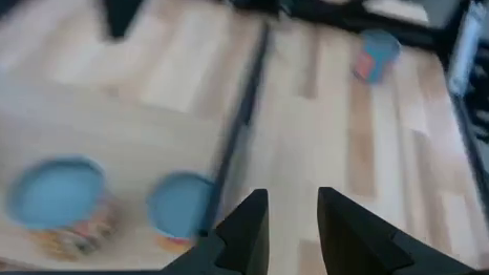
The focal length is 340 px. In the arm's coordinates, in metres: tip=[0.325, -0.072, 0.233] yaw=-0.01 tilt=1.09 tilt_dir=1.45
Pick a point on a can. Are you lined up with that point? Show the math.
Can: pixel (63, 205)
Spot straight below the gripper: below the picture
Gap right in the picture ~ -0.130 m
Gap up in the picture ~ 0.074 m
Picture right, in the arm's axes = (cos(yaw), sin(yaw)) = (cos(-0.01), sin(-0.01)) = (1.000, -0.010)
Picture up, in the arm's axes = (-sin(yaw), cos(yaw)) = (0.010, 1.000)
Move = gap right * picture right + gap up * picture up = -0.130 * (1.000, -0.010) + 0.074 * (0.010, 1.000) = (-0.129, 0.075) m
New position = tip + move = (0.325, -0.072) + (-0.129, 0.075) = (0.196, 0.003) m
Distance to move = sqrt((-0.129)**2 + 0.075**2) = 0.149 m
Lined up (within 0.02 m)? 0.149 >= 0.02, so no
